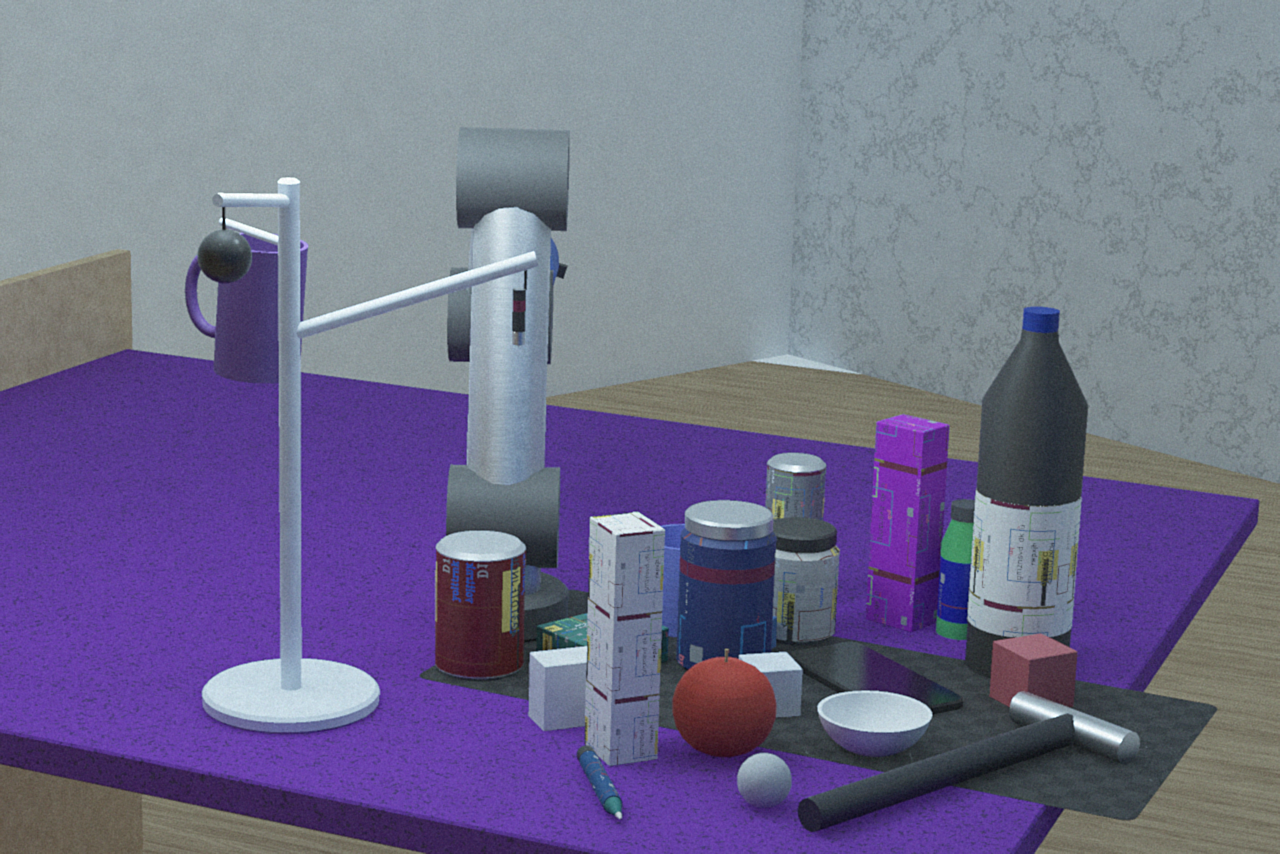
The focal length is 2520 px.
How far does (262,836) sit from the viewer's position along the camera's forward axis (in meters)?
3.747

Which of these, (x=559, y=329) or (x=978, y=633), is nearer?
(x=978, y=633)

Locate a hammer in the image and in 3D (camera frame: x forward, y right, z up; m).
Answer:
(974, 761), at (1.897, 0.251, -0.251)

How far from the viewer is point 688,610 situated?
210.2 centimetres

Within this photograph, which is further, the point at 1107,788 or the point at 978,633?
the point at 978,633

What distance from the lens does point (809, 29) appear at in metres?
6.766

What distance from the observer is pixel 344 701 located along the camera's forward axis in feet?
6.540

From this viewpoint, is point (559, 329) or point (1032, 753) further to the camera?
point (559, 329)

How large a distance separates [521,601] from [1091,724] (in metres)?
0.475

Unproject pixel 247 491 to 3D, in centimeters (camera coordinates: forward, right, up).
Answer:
(261.2, -40.6, -6.7)

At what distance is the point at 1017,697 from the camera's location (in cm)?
201.8

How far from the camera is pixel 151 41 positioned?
17.953 feet

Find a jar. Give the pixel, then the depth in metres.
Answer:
(805,580), 2.175 metres

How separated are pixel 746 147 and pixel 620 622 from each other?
493.8 centimetres

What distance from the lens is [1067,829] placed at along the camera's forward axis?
12.670 feet

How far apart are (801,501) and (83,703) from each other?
660 mm

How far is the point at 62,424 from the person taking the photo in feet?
9.360

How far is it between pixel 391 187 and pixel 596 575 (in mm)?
4166

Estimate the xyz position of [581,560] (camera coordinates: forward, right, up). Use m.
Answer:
(2.417, -0.056, -0.128)
